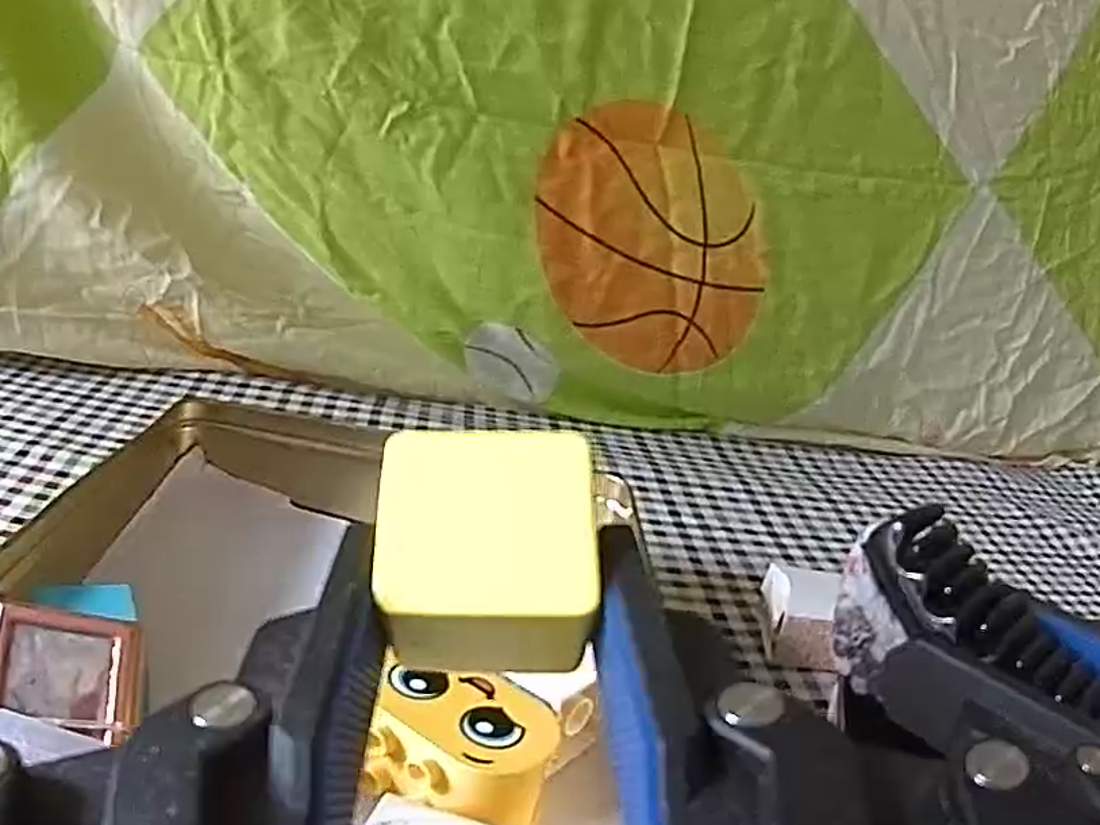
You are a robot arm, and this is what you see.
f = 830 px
Hey, how wide's the yellow toy brick at pixel [483, 517]? Answer in a sentence.
My estimate is 2.9 centimetres.
How far does the yellow toy brick at pixel [483, 517] lie from the point of view of this shot? Tell me briefly.
Depth: 10.8 centimetres.
